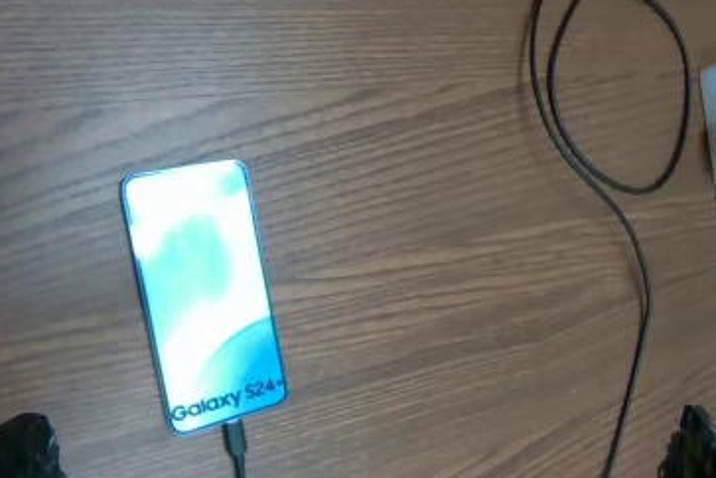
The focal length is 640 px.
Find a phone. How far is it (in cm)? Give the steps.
Position in the image: (188, 202)
Edges: (181, 168), (228, 420)
Size in pixels = √((228 - 181)² + (420 - 168)²) = 256 px
Real size ≈ 15.7 cm
Depth = focal length × real size / size in pixels = 640 × 15.7 / 256 = 39.2 cm
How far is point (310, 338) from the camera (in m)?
0.430
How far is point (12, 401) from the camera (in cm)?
35.1
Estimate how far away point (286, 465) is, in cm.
42.1
